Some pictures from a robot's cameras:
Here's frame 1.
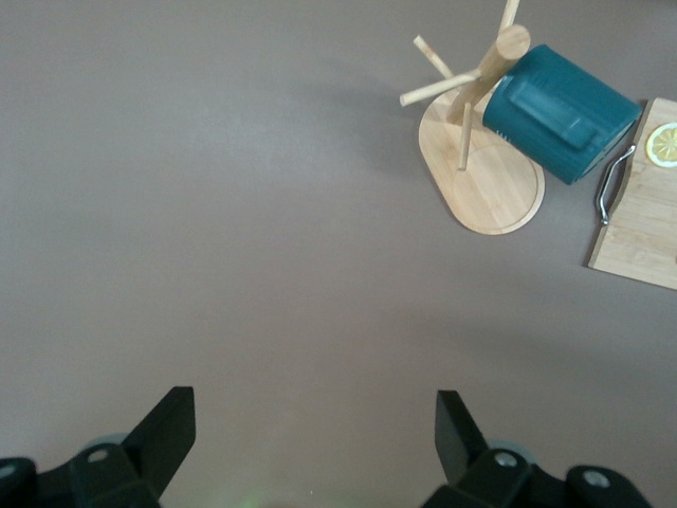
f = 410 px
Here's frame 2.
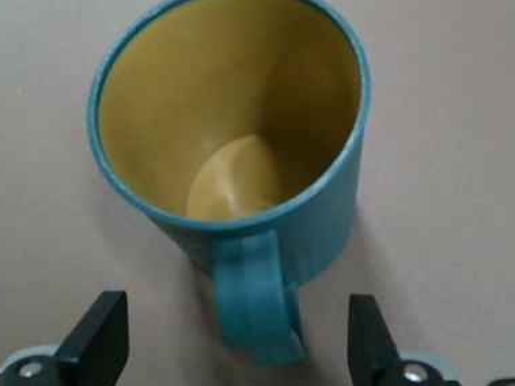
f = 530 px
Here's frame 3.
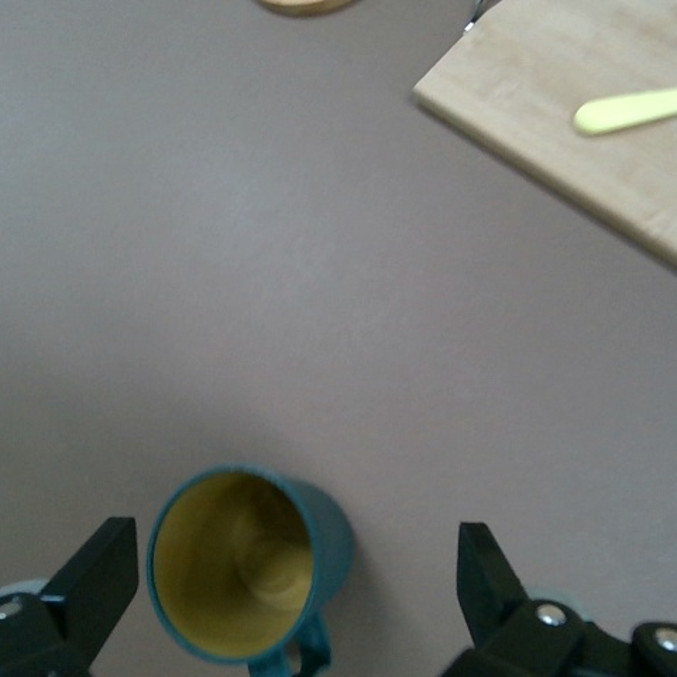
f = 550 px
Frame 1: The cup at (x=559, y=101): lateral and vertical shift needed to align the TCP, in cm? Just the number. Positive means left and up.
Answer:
(-17.8, +17.0)
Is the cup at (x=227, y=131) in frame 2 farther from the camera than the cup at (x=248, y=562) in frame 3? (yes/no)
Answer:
No
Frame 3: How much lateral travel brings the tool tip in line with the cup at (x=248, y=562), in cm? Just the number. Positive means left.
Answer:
+4.1
